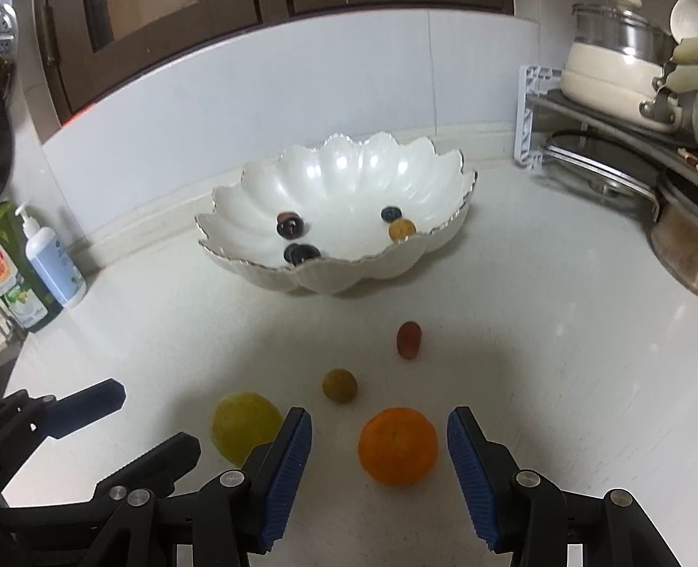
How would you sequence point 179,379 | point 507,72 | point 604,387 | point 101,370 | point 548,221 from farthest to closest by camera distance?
1. point 507,72
2. point 548,221
3. point 101,370
4. point 179,379
5. point 604,387

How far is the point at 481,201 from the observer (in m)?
0.387

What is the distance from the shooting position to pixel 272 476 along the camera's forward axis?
7.8 cm

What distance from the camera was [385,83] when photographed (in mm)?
404

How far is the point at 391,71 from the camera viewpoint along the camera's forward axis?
0.394m

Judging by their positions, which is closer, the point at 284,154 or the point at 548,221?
the point at 548,221

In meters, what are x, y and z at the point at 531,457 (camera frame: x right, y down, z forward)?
(0.112, 0.105, 0.163)

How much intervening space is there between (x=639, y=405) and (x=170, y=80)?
603 mm

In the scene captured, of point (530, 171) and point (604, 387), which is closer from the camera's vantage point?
point (604, 387)

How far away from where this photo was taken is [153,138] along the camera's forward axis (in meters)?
0.384

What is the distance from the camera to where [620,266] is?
270 mm

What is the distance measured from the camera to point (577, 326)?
0.228 meters

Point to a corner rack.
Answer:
(662, 131)

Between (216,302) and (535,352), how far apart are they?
0.298 m

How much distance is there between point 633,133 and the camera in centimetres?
23.3

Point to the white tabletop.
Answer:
[564,386]

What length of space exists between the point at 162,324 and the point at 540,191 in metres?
0.499

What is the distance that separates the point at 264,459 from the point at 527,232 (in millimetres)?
346

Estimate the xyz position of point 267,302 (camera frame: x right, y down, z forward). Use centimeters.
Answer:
(-7.7, 1.7, 31.0)
